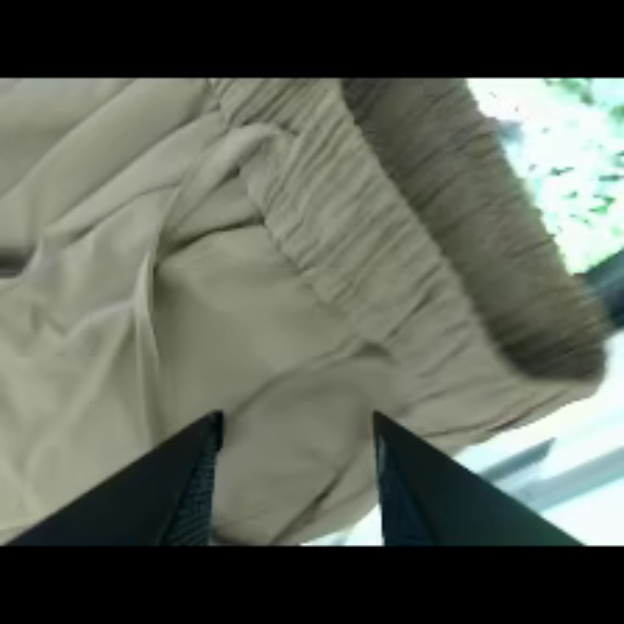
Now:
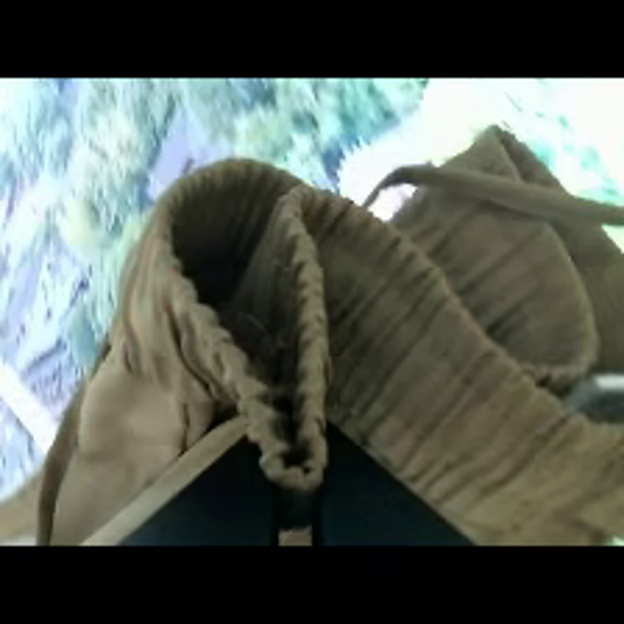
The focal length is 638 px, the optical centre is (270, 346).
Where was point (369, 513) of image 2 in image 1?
on the gripper
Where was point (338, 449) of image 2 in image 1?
on the gripper
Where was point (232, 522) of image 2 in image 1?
on the gripper
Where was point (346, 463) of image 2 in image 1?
on the gripper
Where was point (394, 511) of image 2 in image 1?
on the gripper
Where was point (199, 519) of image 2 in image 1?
on the gripper
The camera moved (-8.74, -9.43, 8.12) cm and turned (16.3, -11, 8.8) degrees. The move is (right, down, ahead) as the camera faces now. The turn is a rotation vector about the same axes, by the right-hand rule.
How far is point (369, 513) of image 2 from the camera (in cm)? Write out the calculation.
In image 1: it moves with the camera, so can't triangulate
Estimated depth ≈ 11.0 cm
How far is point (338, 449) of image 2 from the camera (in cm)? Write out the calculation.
In image 1: it moves with the camera, so can't triangulate
Estimated depth ≈ 13.3 cm
